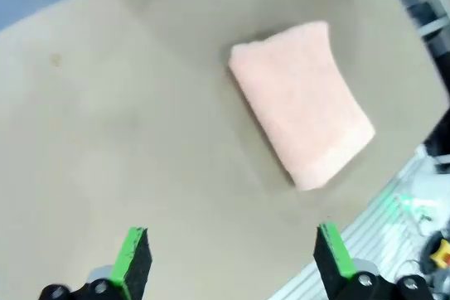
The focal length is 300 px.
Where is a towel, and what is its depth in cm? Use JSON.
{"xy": [302, 102], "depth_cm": 47.1}
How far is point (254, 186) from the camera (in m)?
0.48
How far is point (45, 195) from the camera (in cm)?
35.1
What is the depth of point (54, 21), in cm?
38.5
